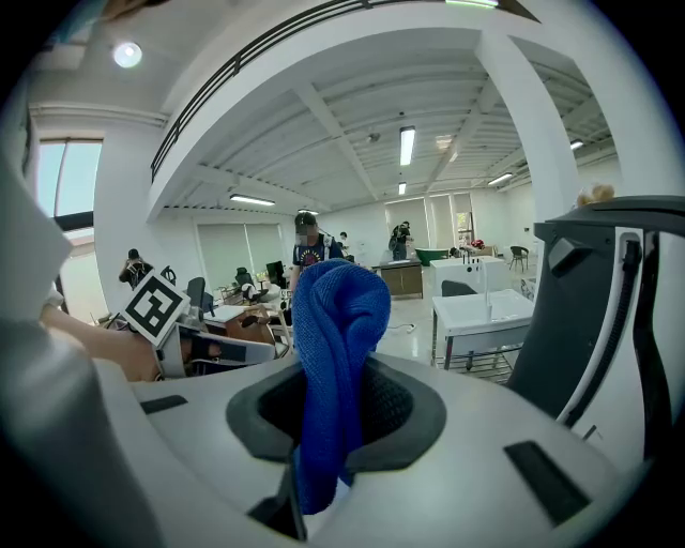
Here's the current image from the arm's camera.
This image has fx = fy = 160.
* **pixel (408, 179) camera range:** 407 cm
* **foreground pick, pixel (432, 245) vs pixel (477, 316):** pixel (477, 316)
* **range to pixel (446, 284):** 142 cm
